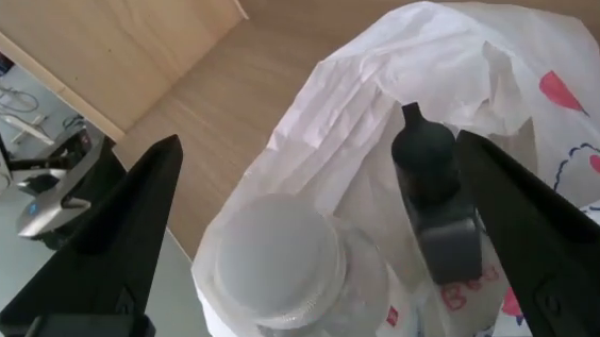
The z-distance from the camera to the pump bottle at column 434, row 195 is 191 mm.
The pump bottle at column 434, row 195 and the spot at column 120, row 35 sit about 509 mm from each other.
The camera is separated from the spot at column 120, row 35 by 504 mm.
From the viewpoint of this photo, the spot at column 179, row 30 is 549 mm away.
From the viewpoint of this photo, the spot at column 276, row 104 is 451 mm away.
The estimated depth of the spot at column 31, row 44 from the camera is 444 mm.
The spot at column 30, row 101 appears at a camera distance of 2314 mm.
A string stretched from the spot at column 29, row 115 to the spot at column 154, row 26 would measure 2314 mm.
